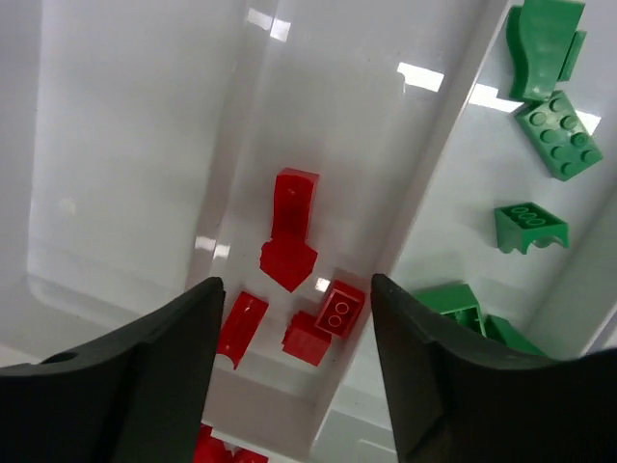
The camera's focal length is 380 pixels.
Q: After going 7 centimeters forward, am I still short of the green lego at [551, 124]?
A: no
Q: Could you work out how far sideways the hand needs to shift to line up with the green lego at [551, 124]?
A: 9.9 centimeters right
Q: Give me the side offset to the red lego at [307, 342], measured from the fingertips.
A: 0.4 centimeters right
Q: In this picture, how far from the camera is the red lego at [307, 342]?
A: 18.6 centimeters
